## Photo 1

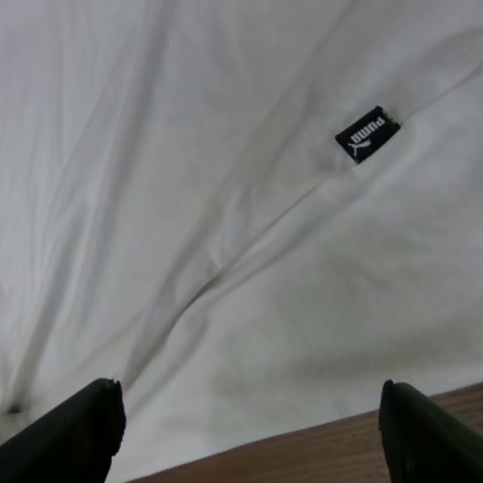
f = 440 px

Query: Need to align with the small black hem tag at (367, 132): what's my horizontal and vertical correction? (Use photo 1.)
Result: Move 3.5 cm right and 4.6 cm up.
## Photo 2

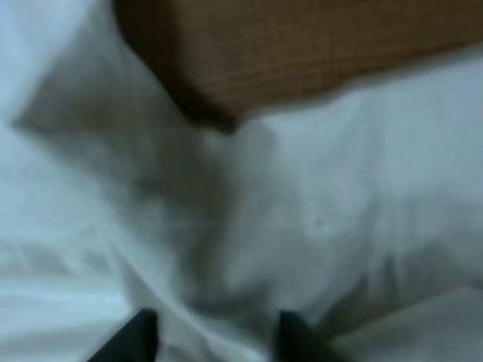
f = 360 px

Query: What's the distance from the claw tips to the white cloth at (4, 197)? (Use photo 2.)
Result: My estimate: 13.2 cm.
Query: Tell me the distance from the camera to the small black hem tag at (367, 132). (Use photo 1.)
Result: Looks like 13.3 cm.
